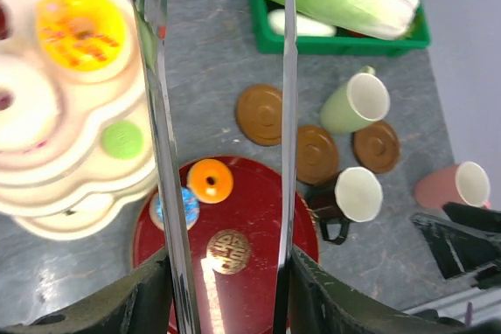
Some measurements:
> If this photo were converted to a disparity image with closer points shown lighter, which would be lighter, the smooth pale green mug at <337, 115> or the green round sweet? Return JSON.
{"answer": "the green round sweet"}
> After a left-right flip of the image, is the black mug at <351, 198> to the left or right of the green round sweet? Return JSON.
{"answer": "left"}
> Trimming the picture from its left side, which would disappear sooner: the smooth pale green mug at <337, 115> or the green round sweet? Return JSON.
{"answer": "the green round sweet"}
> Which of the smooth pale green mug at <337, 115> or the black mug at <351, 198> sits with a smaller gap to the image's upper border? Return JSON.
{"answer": "the smooth pale green mug"}
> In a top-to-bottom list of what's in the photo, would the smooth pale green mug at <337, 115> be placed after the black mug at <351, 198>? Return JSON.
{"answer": "no"}
